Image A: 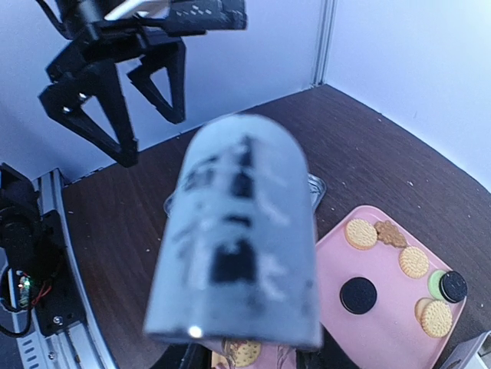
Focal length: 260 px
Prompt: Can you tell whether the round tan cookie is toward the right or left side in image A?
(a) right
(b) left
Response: (a)

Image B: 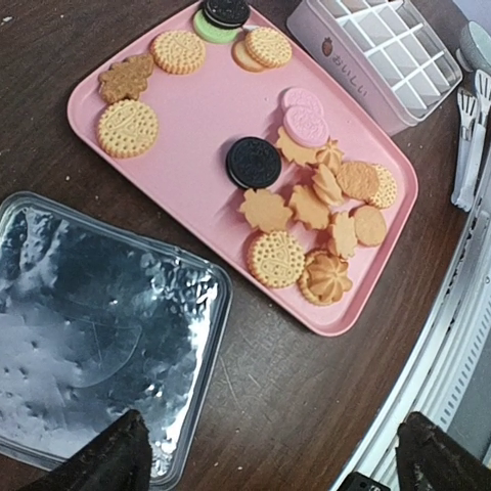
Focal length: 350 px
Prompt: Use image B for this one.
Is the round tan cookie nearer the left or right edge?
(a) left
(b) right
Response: (a)

